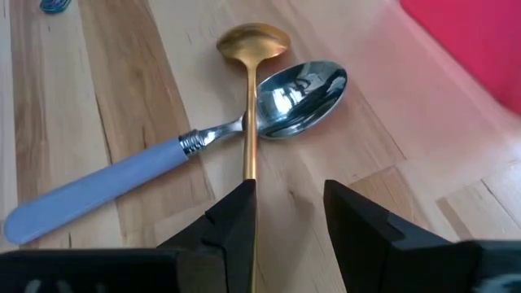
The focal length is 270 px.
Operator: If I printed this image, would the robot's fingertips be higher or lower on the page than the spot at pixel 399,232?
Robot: The robot's fingertips are higher in the image.
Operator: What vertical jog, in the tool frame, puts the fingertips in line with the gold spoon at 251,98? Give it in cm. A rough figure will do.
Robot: Shift 3 centimetres up.
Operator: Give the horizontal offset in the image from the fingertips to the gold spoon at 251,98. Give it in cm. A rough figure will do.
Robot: I'd say 2 centimetres left.
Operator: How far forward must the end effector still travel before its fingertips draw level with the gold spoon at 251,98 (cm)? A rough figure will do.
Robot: Looks like 3 centimetres.
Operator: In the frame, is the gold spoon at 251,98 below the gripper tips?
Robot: No.
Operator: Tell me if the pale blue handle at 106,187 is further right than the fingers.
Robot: no
